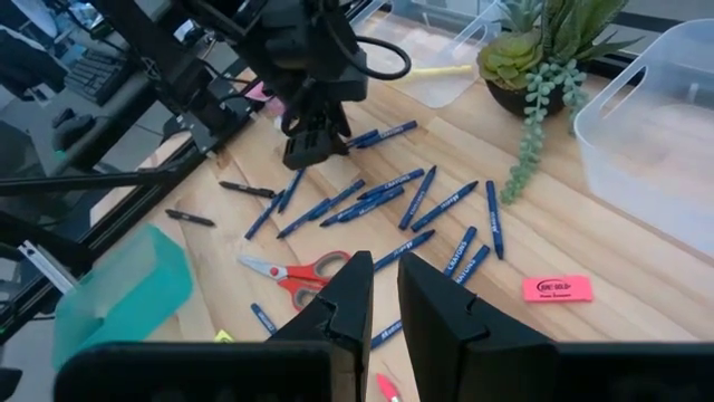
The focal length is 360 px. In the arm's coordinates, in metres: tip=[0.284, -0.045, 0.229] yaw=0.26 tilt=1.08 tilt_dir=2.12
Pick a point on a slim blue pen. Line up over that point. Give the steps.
Slim blue pen: at (269, 210)
Going straight down, the gripper lands at: (512, 395)
Error right in the image ≈ -0.264 m
Error up in the image ≈ 0.253 m
Image right, in the arm's axes = (cos(yaw), sin(yaw)) = (cos(0.26), sin(0.26)) = (0.966, 0.257)
Image up, in the arm's axes = (-sin(yaw), cos(yaw)) = (-0.257, 0.966)
Move = error right · image right + error up · image up = -0.264 · (0.966, 0.257) + 0.253 · (-0.257, 0.966) = (-0.320, 0.177) m
Target = tip + move = (0.284, -0.045) + (-0.320, 0.177) = (-0.036, 0.132) m
Length of the move = √((-0.320)² + 0.177²) = 0.366 m
Lined up before the move (within 0.02 m)? 0.366 ≥ 0.02, so no
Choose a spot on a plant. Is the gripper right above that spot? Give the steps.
Plant: at (511, 55)
Going straight down, the gripper lands at: (512, 395)
Error right in the image ≈ 0.084 m
Error up in the image ≈ 0.286 m
Image right, in the arm's axes = (cos(yaw), sin(yaw)) = (cos(0.26), sin(0.26)) = (0.966, 0.257)
Image up, in the arm's axes = (-sin(yaw), cos(yaw)) = (-0.257, 0.966)
Move = error right · image right + error up · image up = 0.084 · (0.966, 0.257) + 0.286 · (-0.257, 0.966) = (0.008, 0.298) m
Target = tip + move = (0.284, -0.045) + (0.008, 0.298) = (0.292, 0.253) m
Length of the move = √(0.008² + 0.298²) = 0.298 m
Lined up (within 0.02 m)? 0.298 ≥ 0.02, so no
